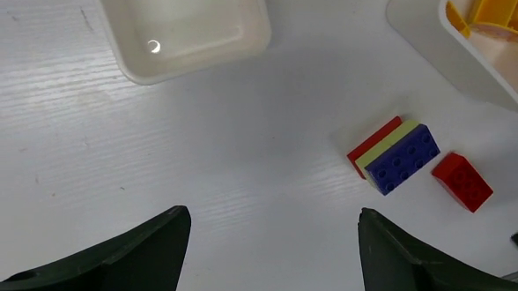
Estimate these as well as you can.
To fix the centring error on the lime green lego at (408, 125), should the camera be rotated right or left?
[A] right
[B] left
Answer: [A] right
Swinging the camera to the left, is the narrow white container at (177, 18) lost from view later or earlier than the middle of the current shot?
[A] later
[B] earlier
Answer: [A] later
